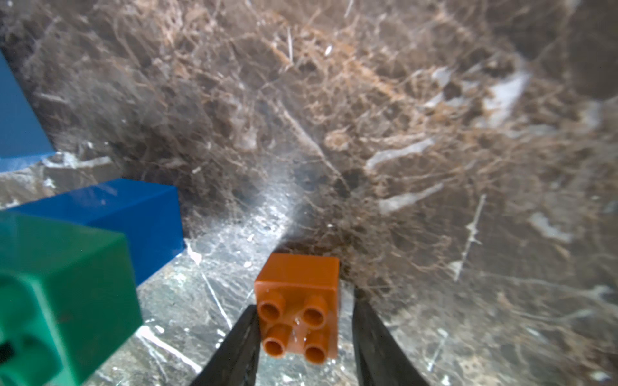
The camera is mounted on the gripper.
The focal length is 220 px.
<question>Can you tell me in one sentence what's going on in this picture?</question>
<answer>A gripper's two dark fingertips are at either side of a small orange block with round studs on a brown, white-veined surface, with green and blue objects at the left.</answer>
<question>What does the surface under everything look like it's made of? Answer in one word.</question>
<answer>Marble</answer>
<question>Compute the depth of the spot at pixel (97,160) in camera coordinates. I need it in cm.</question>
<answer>10.4</answer>
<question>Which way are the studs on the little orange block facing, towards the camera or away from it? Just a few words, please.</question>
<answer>Towards the camera</answer>
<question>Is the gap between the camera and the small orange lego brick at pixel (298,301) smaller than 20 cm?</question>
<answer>yes</answer>
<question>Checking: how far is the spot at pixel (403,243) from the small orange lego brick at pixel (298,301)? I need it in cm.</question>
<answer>4.7</answer>
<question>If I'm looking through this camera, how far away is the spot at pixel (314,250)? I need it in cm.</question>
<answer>9.6</answer>
